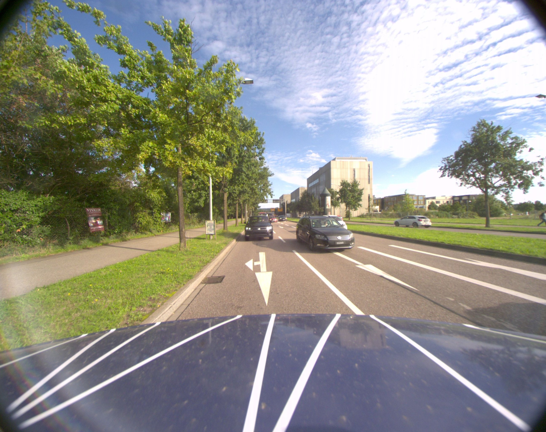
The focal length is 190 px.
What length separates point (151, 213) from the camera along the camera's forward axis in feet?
49.9

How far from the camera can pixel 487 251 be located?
6.55 metres

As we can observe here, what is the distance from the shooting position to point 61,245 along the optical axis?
7.90 m

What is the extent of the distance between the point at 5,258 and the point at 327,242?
11220 millimetres

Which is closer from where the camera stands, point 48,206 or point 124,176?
point 124,176

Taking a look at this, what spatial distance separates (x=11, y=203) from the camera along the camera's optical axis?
21.2 feet

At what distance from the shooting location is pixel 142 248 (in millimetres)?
9549

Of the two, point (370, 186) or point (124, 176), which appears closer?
point (124, 176)

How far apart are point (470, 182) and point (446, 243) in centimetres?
2189

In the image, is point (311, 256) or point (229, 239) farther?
point (229, 239)

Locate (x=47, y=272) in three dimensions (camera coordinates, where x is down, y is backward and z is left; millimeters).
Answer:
(1563, -5537, 6551)

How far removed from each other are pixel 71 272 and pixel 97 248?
4.31 metres

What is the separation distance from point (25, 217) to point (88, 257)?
2.24 metres

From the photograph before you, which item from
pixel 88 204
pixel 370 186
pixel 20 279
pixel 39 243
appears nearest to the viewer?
pixel 20 279

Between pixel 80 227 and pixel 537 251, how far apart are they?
1798 cm

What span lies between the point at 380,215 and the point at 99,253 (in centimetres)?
8336

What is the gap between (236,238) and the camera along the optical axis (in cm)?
1367

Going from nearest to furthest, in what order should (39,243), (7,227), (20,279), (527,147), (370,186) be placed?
(20,279) < (7,227) < (39,243) < (527,147) < (370,186)

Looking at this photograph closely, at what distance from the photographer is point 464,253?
23.2ft

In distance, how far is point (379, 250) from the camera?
8438 millimetres

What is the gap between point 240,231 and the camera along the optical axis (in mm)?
20100

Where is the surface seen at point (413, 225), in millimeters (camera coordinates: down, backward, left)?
(848, -22849, -16643)

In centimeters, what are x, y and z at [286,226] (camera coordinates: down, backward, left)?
(120, -2933, -191)
